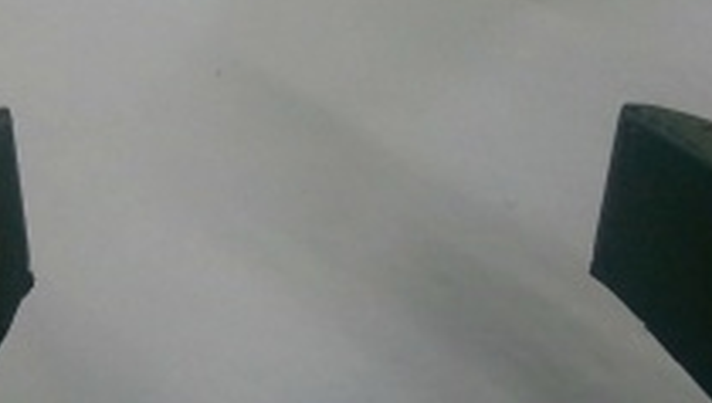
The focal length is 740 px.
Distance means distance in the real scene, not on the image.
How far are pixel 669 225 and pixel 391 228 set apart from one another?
2.51 inches

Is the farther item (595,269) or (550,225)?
(550,225)

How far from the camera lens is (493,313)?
143 millimetres

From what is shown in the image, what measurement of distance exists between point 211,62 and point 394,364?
0.265 feet

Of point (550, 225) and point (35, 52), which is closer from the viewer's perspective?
point (550, 225)

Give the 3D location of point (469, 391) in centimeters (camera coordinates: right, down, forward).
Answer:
(2.0, 3.4, 13.8)

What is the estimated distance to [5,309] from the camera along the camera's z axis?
0.090 metres

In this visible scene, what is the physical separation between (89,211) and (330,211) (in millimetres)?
54

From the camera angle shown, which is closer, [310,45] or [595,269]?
[595,269]

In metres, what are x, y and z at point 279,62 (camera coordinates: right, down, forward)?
(-0.018, -0.032, 0.168)

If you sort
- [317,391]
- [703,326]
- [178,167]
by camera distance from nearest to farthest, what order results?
[703,326]
[317,391]
[178,167]

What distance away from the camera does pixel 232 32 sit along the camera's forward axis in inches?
6.79

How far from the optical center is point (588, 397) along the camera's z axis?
0.136 meters

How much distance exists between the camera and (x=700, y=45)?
157 millimetres

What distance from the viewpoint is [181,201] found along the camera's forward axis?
0.517ft

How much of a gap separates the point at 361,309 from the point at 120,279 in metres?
0.051

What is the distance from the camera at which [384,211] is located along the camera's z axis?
0.152m

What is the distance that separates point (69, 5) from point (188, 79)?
0.142 feet

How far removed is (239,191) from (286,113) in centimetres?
2.1

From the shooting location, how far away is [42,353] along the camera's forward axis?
14.8cm

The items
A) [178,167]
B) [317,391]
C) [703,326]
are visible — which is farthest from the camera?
[178,167]

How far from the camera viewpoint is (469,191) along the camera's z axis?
0.498 ft

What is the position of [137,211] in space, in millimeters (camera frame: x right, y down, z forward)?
(-48, 2, 157)
